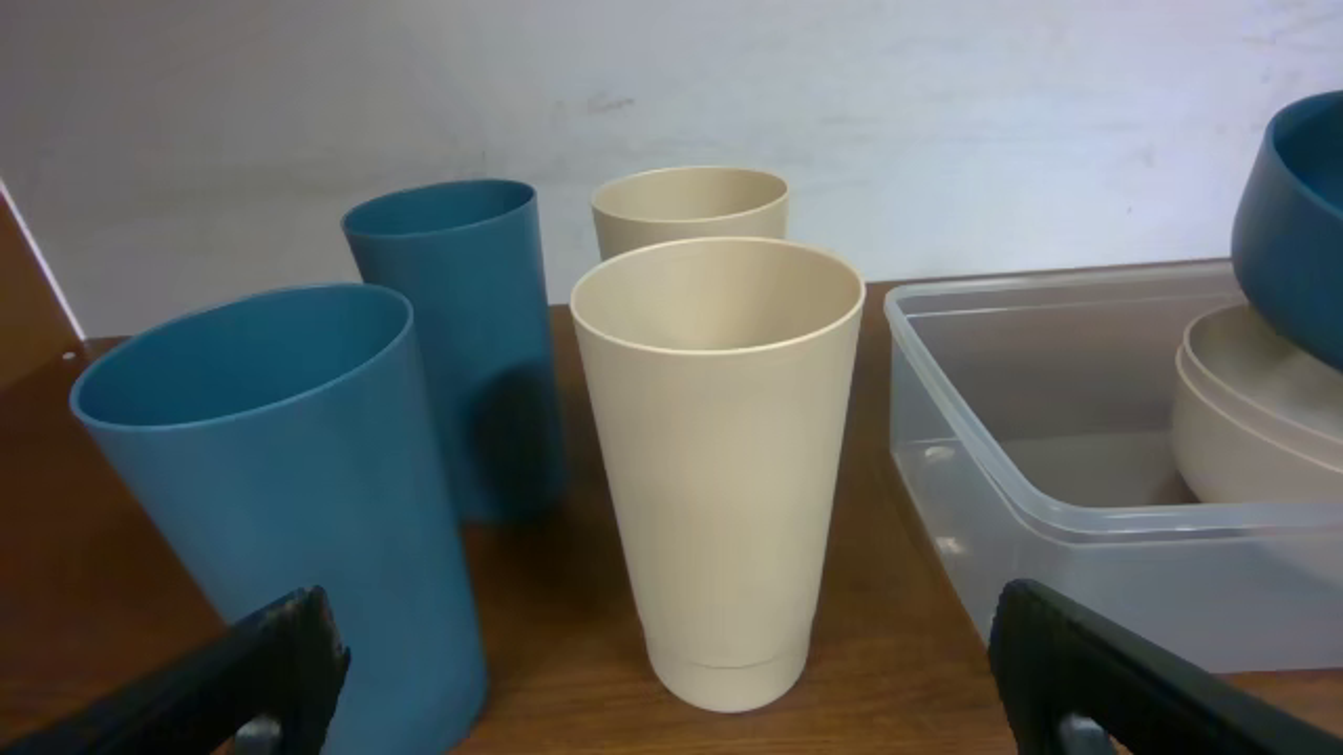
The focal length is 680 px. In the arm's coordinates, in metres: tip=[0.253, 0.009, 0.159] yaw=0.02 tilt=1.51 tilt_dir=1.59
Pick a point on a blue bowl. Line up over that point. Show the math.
Blue bowl: pixel (1289, 217)
Where the gripper would land: below the image
Offset right in the image: about 0.206 m
Offset up in the image: about 0.155 m
Image right, in the arm's axes = (cos(yaw), sin(yaw)) = (cos(0.02), sin(0.02)) = (1.000, 0.020)
Image up, in the arm's axes = (-sin(yaw), cos(yaw)) = (-0.020, 1.000)
Move = offset right * image right + offset up * image up = 0.206 * (1.000, 0.020) + 0.155 * (-0.020, 1.000) = (0.203, 0.159) m
Goal = tip + move = (0.253, 0.009) + (0.203, 0.159) = (0.456, 0.168) m
Length of the move = sqrt(0.203^2 + 0.159^2) = 0.258 m
Lined up already (within 0.02 m)? 0.258 >= 0.02, so no
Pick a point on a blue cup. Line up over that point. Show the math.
Blue cup: pixel (445, 238)
Where the gripper would land: below the image
Offset right in the image: about -0.094 m
Offset up in the image: about 0.209 m
Image right, in the arm's axes = (cos(yaw), sin(yaw)) = (cos(0.02), sin(0.02)) = (1.000, 0.020)
Image up, in the arm's axes = (-sin(yaw), cos(yaw)) = (-0.020, 1.000)
Move = offset right * image right + offset up * image up = -0.094 * (1.000, 0.020) + 0.209 * (-0.020, 1.000) = (-0.098, 0.207) m
Goal = tip + move = (0.253, 0.009) + (-0.098, 0.207) = (0.155, 0.216) m
Length of the move = sqrt((-0.098)^2 + 0.207^2) = 0.229 m
Lined up already (within 0.02 m)? 0.229 >= 0.02, so no
